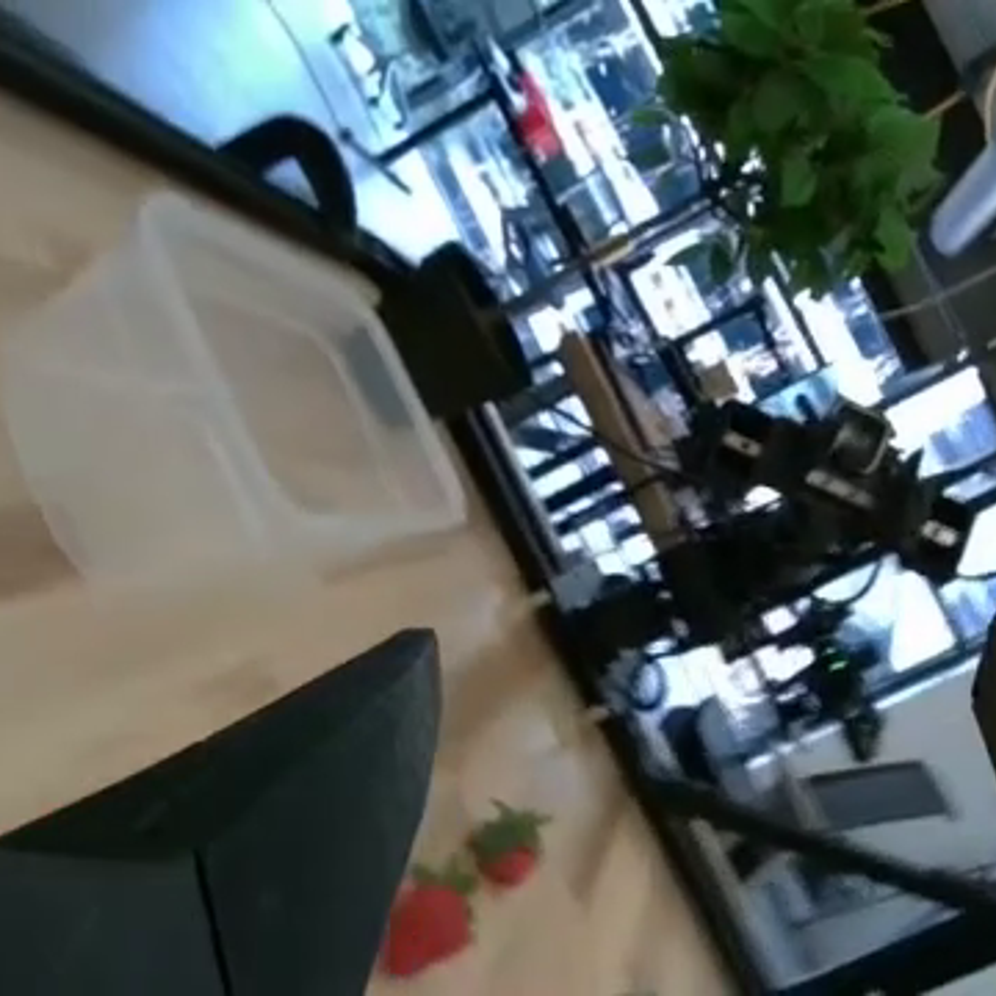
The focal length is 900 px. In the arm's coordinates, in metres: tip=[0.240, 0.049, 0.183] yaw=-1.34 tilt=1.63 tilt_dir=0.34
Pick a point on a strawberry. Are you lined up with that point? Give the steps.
Strawberry: at (504, 842)
Where the gripper would land if lowered vertically: left of the picture
Offset right in the picture ≈ 0.166 m
Offset up in the picture ≈ 0.303 m
Picture right, in the arm's axes = (cos(yaw), sin(yaw)) = (cos(-1.34), sin(-1.34)) = (0.229, -0.973)
Picture up, in the arm's axes = (-sin(yaw), cos(yaw)) = (0.973, 0.229)
Move = offset right * picture right + offset up * picture up = 0.166 * (0.229, -0.973) + 0.303 * (0.973, 0.229) = (0.333, -0.092) m
Goal = tip + move = (0.240, 0.049) + (0.333, -0.092) = (0.573, -0.043) m
Length of the move = sqrt(0.333^2 + (-0.092)^2) = 0.345 m
Lined up (within 0.02 m)? 0.345 >= 0.02, so no
